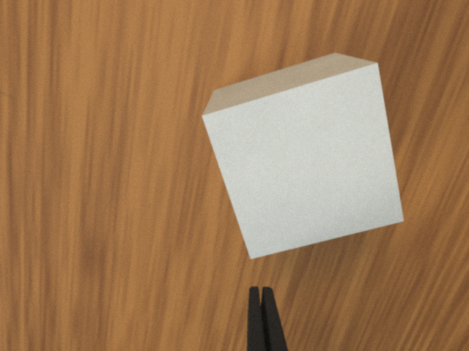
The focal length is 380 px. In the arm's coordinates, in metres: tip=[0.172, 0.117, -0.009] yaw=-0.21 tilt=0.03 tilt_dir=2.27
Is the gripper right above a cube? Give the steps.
Cube: pixel (305, 153)
Where the gripper would land: (254, 217)
Offset right in the image ≈ 0.009 m
Offset up in the image ≈ 0.040 m
Image right, in the arm's axes = (cos(yaw), sin(yaw)) = (cos(-0.21), sin(-0.21)) = (0.978, -0.208)
Image up, in the arm's axes = (-sin(yaw), cos(yaw)) = (0.208, 0.978)
Move = offset right × image right + offset up × image up = 0.009 × (0.978, -0.208) + 0.040 × (0.208, 0.978) = (0.017, 0.037) m
Goal = tip + move = (0.172, 0.117) + (0.017, 0.037) = (0.189, 0.154) m
Length of the move = √(0.017² + 0.037²) = 0.041 m
Lined up (within 0.02 m)? 0.041 ≥ 0.02, so no
